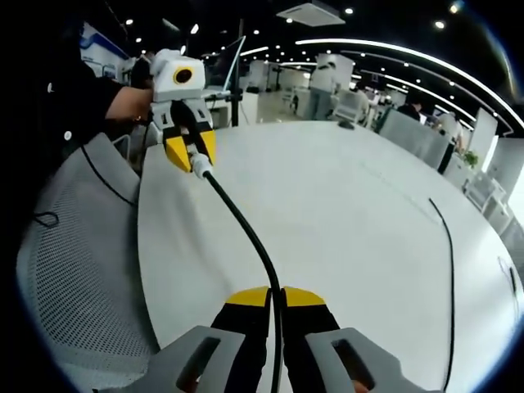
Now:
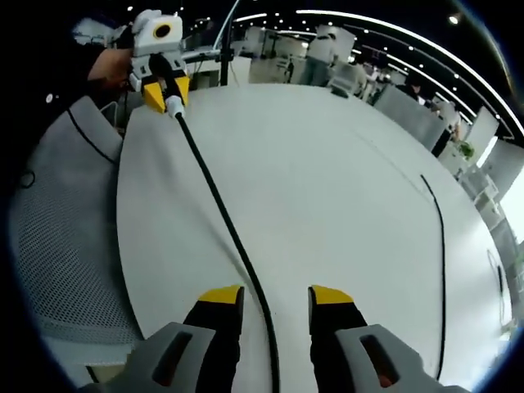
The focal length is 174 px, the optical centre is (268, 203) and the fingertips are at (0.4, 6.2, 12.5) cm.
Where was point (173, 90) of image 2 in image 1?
[199, 147]
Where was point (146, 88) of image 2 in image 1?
[168, 142]
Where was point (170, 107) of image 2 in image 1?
[196, 166]
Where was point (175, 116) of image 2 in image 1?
[202, 175]
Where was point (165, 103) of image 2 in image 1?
[191, 162]
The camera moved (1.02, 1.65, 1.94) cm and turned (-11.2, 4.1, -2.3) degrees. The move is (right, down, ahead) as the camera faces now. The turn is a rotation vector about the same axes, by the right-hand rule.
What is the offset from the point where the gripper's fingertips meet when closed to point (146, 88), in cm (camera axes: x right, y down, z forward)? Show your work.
In image 1: (168, 142)
Lens distortion: too large to triangulate
Depth ≈ 13.6 cm
Right of the camera ≈ -15.0 cm
Down from the camera ≈ -14.1 cm
Offset = (right, down, depth) − fingertips = (-15.0, -14.1, 13.6) − (0.4, 6.2, 12.5) = (-15.4, -20.3, 1.1) cm
Would closing now pinch that exact spot? no
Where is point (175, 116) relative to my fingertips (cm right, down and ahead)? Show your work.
In image 1: (202, 175)
Lens distortion: too large to triangulate
Depth ≈ 15.5 cm
Right of the camera ≈ -10.4 cm
Down from the camera ≈ -9.6 cm
Offset = (right, down, depth) − fingertips = (-10.4, -9.6, 15.5) − (0.4, 6.2, 12.5) = (-10.8, -15.8, 3.0) cm
Would closing now pinch that exact spot? no
